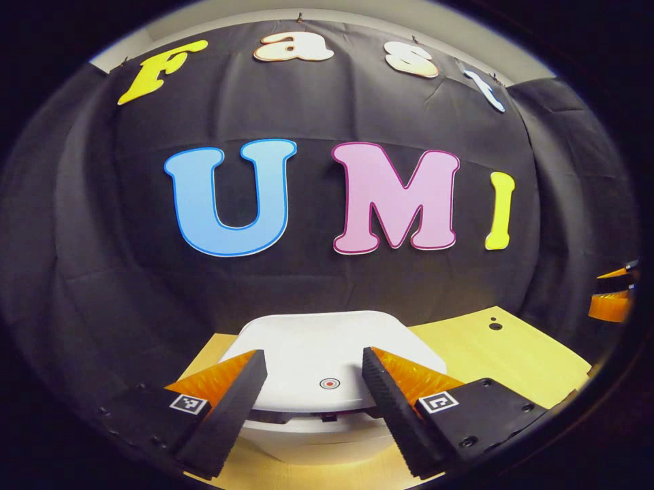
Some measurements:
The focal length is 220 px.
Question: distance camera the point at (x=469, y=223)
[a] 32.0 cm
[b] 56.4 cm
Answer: b

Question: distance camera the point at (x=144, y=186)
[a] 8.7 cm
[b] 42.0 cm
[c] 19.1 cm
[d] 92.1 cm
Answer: b

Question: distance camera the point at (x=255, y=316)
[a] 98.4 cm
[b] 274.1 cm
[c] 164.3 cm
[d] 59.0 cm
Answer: d

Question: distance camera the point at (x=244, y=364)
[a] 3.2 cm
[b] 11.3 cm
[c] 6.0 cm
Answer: b

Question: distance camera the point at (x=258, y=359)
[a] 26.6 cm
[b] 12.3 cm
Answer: b

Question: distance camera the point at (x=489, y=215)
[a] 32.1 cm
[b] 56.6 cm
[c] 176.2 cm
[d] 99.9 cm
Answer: b

